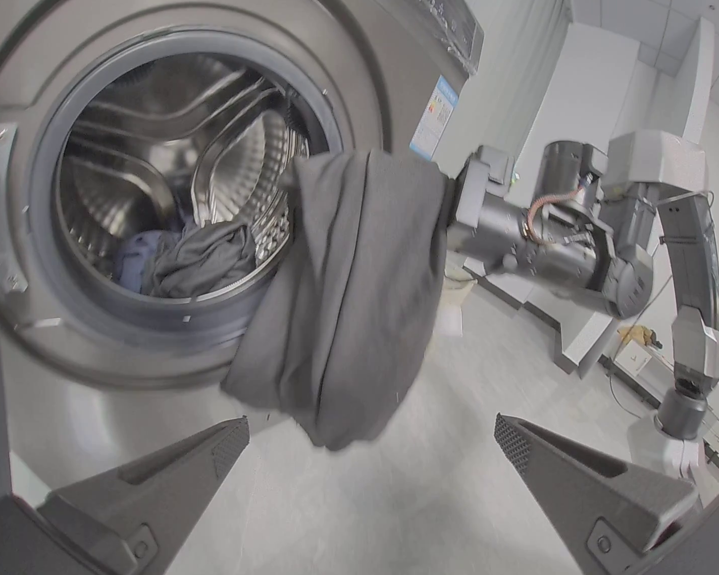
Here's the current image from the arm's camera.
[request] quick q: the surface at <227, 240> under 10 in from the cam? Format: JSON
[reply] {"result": false}
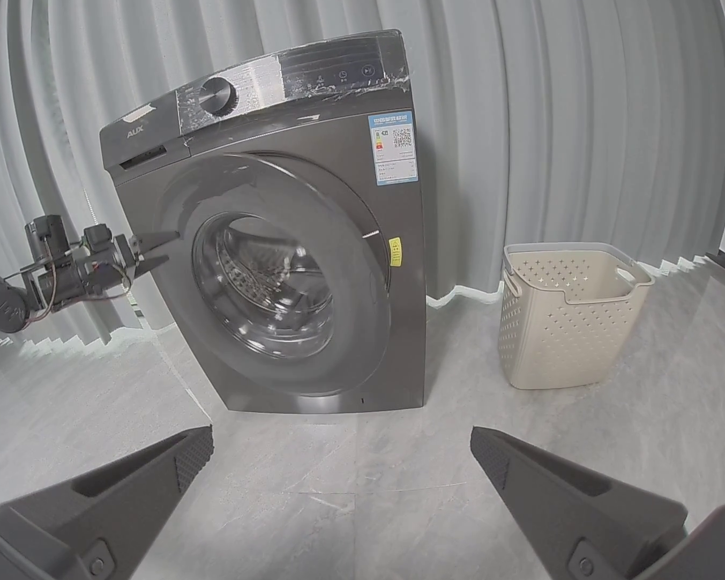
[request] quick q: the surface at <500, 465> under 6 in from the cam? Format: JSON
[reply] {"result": true}
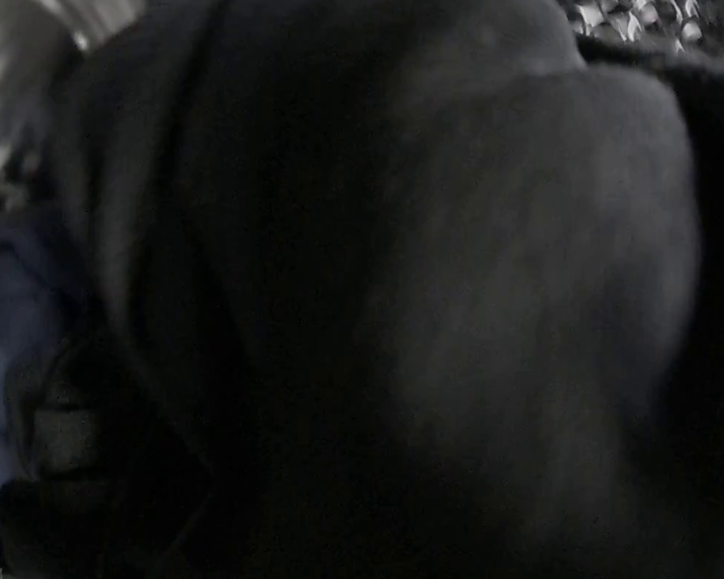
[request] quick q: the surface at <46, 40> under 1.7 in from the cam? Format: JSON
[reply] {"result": false}
